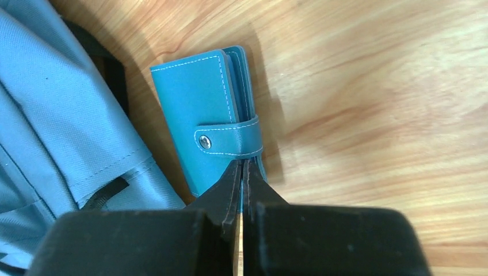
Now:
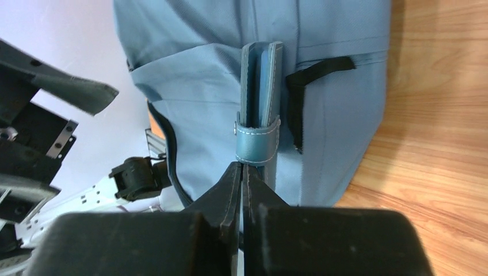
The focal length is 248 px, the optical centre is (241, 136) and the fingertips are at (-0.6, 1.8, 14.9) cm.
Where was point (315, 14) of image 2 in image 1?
[68, 155]
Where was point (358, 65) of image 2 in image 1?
[130, 180]
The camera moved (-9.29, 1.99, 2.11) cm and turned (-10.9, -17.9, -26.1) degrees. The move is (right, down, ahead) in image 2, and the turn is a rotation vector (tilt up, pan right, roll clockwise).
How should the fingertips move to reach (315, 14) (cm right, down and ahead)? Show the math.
In image 1: (68, 155)
Lens distortion: small
Without the rotation = (68, 155) rotated by (10.9, 17.9, 26.1) degrees = (178, 56)
Disparity in x = 178 - 315 = -137 px
Pixels from centre = 178 - 241 = -63 px
Depth = (focal length · move right - pixels from centre · move ahead) / disparity = (248 · (-9.29) - (-63) · 2.11) / (-137) = (-2303.92 - (-132.93)) / (-137) = -2170.99 / (-137) = 15.8 cm
Right of the camera = (x - centre x) · depth / focal length = (315 - 241) · 15.8 / 248 = 4.7 cm
Down from the camera = (y - centre y) · depth / focal length = (14 - 136) · 15.8 / 248 = -7.8 cm
From the fingertips = (right, down, depth) - fingertips = (4.7, -7.8, 15.8) - (-0.6, 1.8, 14.9) = (5.3, -9.6, 0.9) cm
Would the fingertips close on that exact spot? no
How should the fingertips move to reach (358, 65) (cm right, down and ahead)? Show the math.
In image 1: (130, 180)
Lens distortion: small
Without the rotation = (130, 180) rotated by (10.9, 17.9, 26.1) degrees = (215, 100)
Disparity in x = 215 - 358 = -143 px
Pixels from centre = 215 - 241 = -26 px
Depth = (focal length · move right - pixels from centre · move ahead) / disparity = (248 · (-9.29) - (-26) · 2.11) / (-143) = (-2303.92 - (-54.86)) / (-143) = -2249.06 / (-143) = 15.7 cm
Right of the camera = (x - centre x) · depth / focal length = (358 - 241) · 15.7 / 248 = 7.4 cm
Down from the camera = (y - centre y) · depth / focal length = (65 - 136) · 15.7 / 248 = -4.5 cm
From the fingertips = (right, down, depth) - fingertips = (7.4, -4.5, 15.7) - (-0.6, 1.8, 14.9) = (8.0, -6.3, 0.8) cm
Would the fingertips close on that exact spot? no
